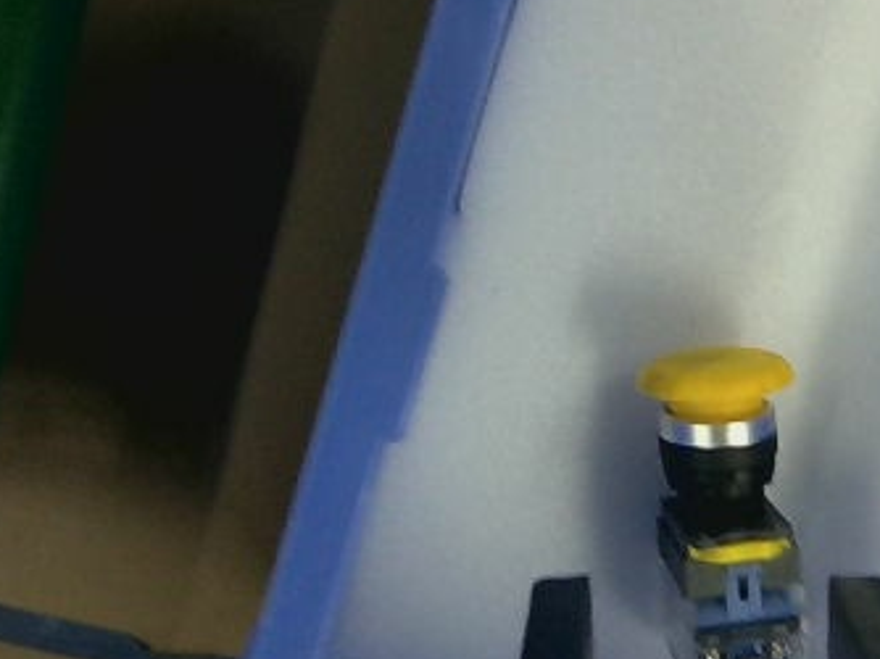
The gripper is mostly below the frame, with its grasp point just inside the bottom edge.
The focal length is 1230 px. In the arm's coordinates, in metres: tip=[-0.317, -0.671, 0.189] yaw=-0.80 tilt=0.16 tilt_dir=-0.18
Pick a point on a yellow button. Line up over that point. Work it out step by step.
Yellow button: pixel (704, 383)
Going straight down, the gripper lands at: (587, 422)
Offset right in the picture ≈ 0.025 m
Offset up in the picture ≈ 0.013 m
Picture right, in the arm's axes = (cos(yaw), sin(yaw)) = (cos(-0.80), sin(-0.80)) = (0.697, -0.717)
Picture up, in the arm's axes = (-sin(yaw), cos(yaw)) = (0.717, 0.697)
Move = offset right × picture right + offset up × picture up = 0.025 × (0.697, -0.717) + 0.013 × (0.717, 0.697) = (0.027, -0.009) m
Target = tip + move = (-0.317, -0.671) + (0.027, -0.009) = (-0.290, -0.680) m
Length of the move = √(0.027² + (-0.009)²) = 0.028 m
Lined up to begin with (within 0.02 m)? 0.028 ≥ 0.02, so no
